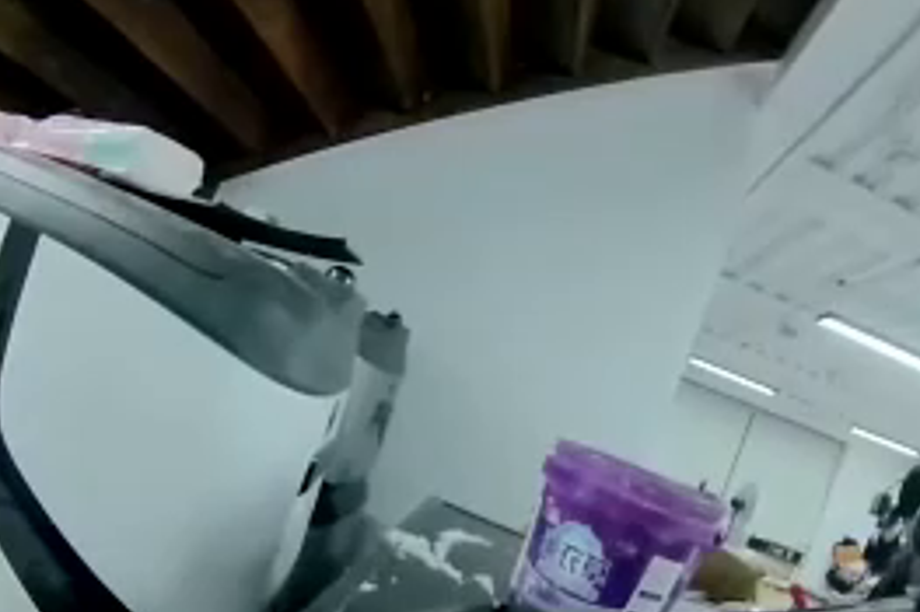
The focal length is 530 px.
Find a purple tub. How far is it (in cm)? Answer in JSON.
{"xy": [624, 529], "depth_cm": 38.4}
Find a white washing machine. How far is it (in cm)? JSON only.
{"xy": [124, 424], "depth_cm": 39.5}
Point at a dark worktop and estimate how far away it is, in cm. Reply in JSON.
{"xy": [425, 540], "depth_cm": 53.9}
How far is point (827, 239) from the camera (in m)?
2.873
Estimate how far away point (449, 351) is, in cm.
169.6
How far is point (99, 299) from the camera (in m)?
0.383
